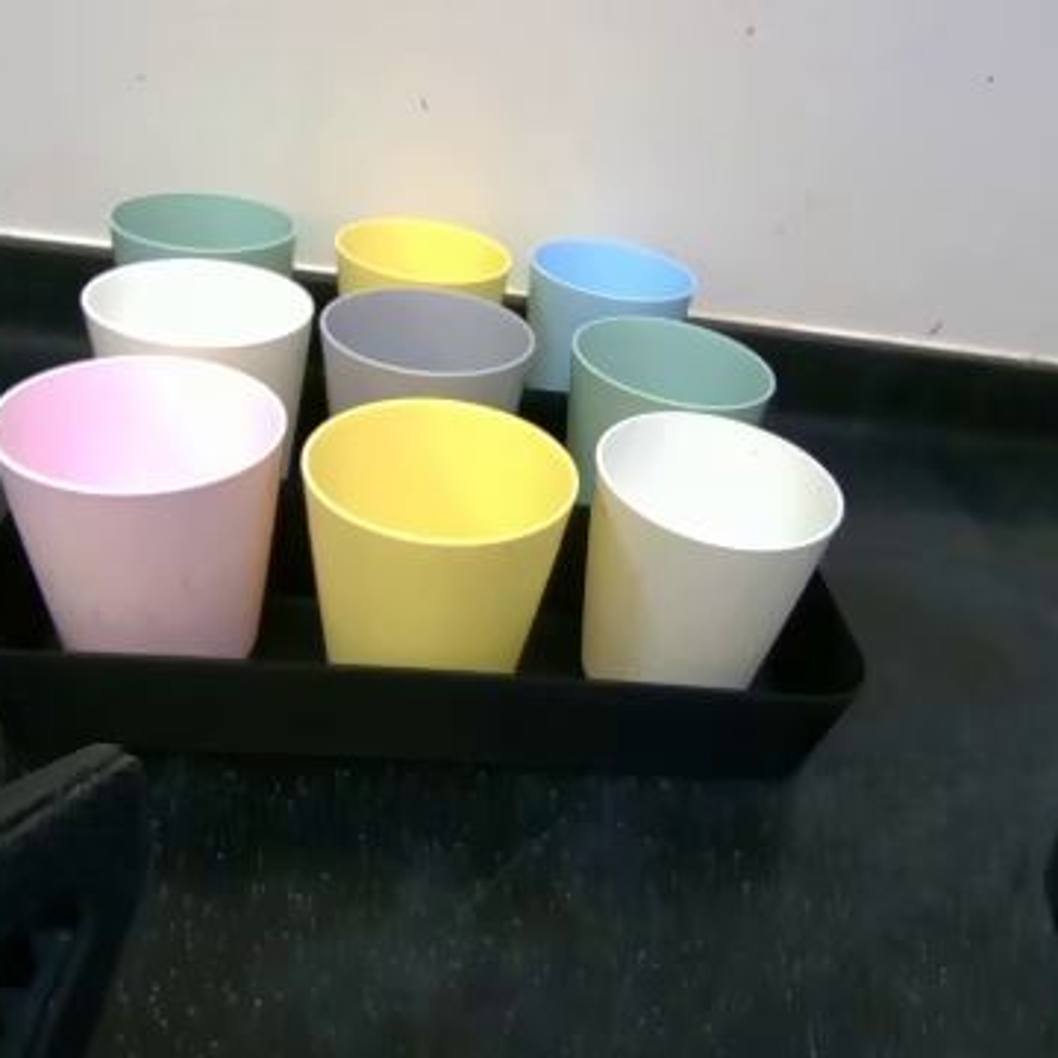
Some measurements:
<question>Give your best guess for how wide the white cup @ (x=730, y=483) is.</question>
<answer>About 63 mm.</answer>
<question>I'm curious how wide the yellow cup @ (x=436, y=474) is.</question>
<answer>About 65 mm.</answer>
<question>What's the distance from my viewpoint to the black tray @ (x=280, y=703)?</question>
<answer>About 264 mm.</answer>
